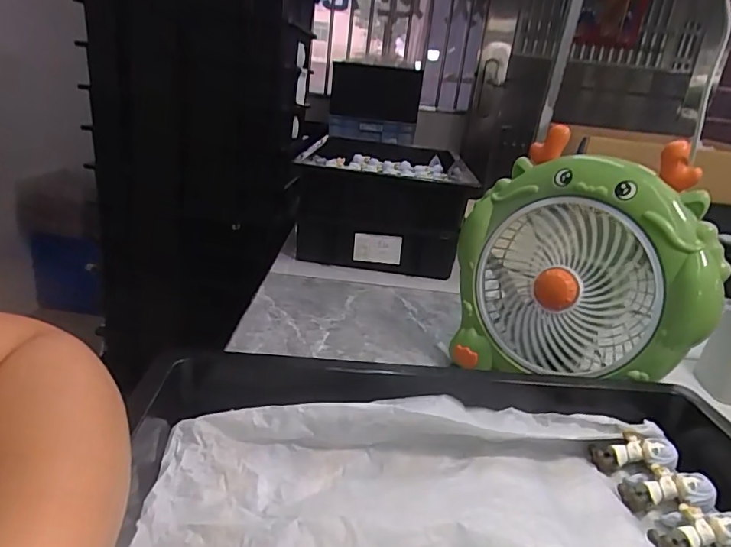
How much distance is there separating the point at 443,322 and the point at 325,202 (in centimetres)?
28.2

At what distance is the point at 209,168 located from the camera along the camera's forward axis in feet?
3.628

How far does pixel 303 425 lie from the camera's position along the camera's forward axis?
37.8cm

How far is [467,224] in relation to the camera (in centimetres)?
56.2

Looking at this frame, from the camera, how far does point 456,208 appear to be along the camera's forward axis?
77.3cm

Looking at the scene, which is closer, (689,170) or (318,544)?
(318,544)

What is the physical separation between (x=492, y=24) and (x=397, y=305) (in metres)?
1.882

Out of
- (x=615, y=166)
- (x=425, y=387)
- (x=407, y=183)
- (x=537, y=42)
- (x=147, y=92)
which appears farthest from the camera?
(x=537, y=42)

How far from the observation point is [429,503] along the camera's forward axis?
0.322 metres

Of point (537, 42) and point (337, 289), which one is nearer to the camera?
point (337, 289)

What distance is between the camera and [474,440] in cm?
41.1

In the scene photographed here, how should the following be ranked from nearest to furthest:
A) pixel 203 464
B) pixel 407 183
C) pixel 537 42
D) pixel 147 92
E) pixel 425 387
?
pixel 203 464 → pixel 425 387 → pixel 407 183 → pixel 147 92 → pixel 537 42

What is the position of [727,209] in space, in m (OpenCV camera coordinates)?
(0.815, -0.144, 1.126)

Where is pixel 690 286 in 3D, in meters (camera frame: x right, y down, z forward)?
(0.281, 0.012, 0.433)

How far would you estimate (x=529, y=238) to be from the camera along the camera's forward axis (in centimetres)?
59.5

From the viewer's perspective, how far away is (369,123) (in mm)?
2151

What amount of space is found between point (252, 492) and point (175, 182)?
0.922 metres

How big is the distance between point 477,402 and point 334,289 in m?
0.412

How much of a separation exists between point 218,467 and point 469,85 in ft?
7.597

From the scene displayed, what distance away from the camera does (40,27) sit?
1.121 meters

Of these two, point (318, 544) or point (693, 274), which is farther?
point (693, 274)

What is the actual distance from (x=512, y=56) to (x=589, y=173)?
71.41 inches

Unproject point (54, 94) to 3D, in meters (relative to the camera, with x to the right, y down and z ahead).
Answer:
(-0.769, -0.444, 1.238)
